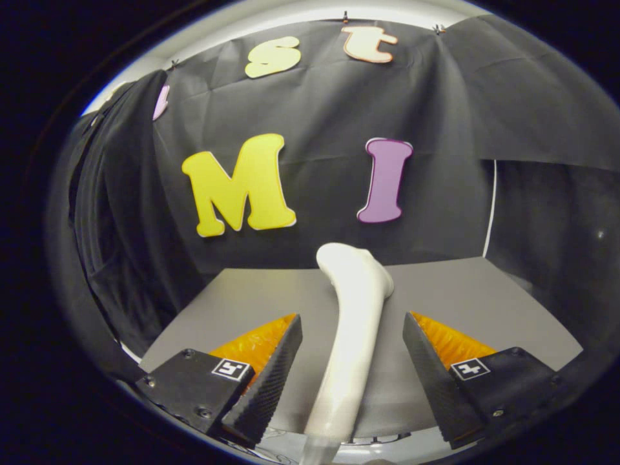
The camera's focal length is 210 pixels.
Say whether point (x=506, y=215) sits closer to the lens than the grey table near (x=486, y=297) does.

No

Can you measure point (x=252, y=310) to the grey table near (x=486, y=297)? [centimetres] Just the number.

32.5

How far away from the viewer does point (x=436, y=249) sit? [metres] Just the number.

0.622

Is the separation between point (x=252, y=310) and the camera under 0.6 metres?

Yes

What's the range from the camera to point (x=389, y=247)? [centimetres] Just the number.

66.1

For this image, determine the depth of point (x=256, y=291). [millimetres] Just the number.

315

